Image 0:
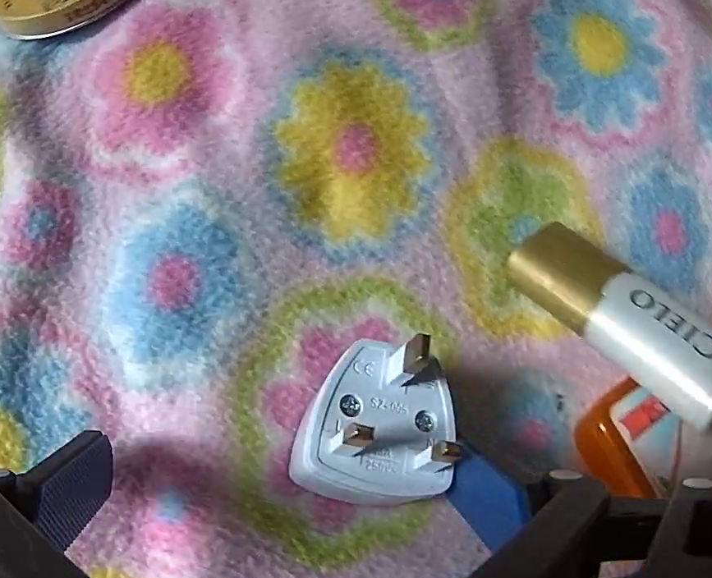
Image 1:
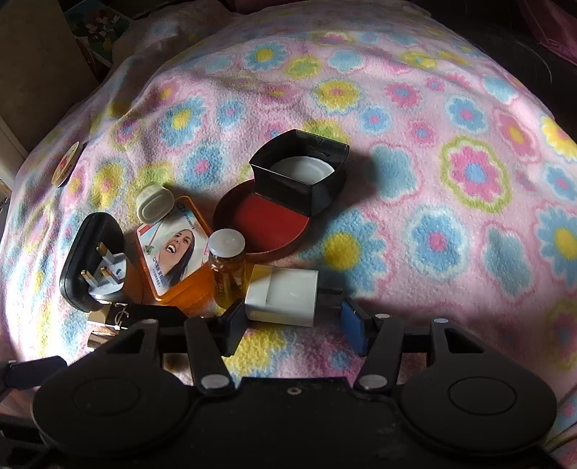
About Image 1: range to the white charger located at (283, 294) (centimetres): 13
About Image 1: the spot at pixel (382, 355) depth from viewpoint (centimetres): 7
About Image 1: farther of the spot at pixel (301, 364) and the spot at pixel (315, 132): spot at pixel (315, 132)
